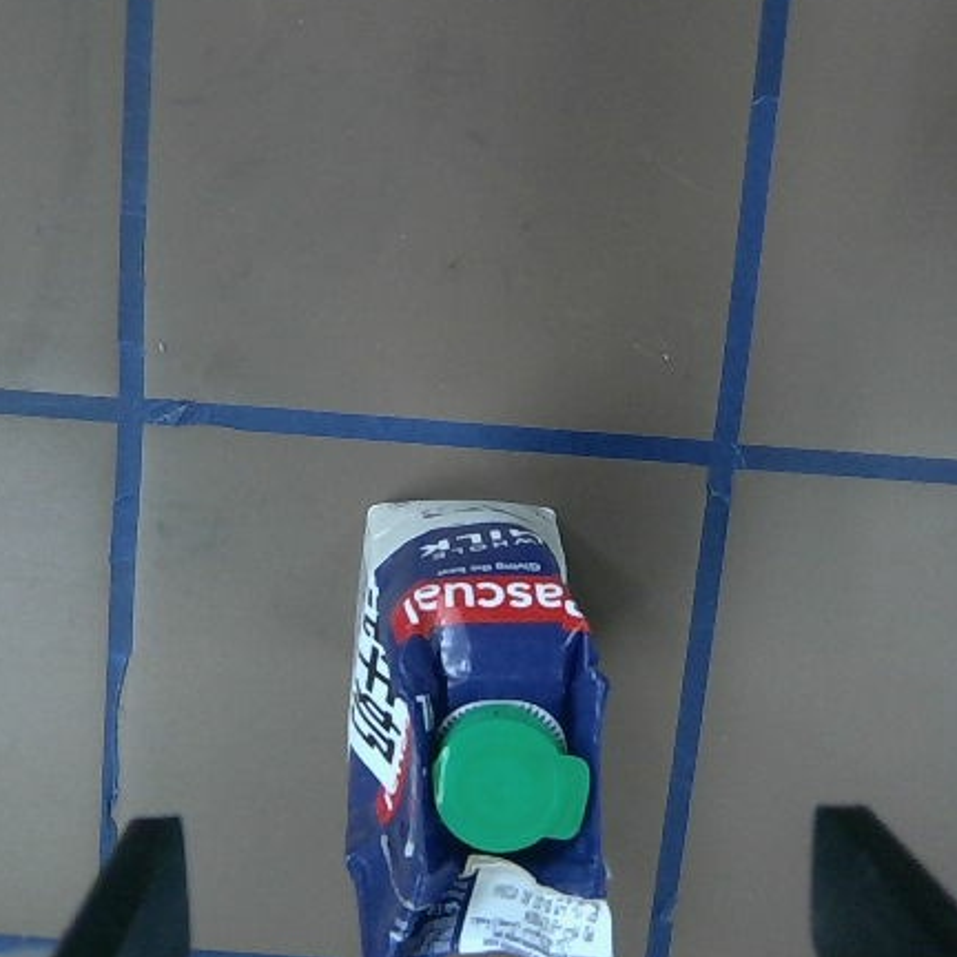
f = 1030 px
- What is the remaining forward travel for the fingers to reach the green cap?
- 6.8cm
- Tell me the sideways offset of the green cap relative to the end effector.
- right: 0.8cm
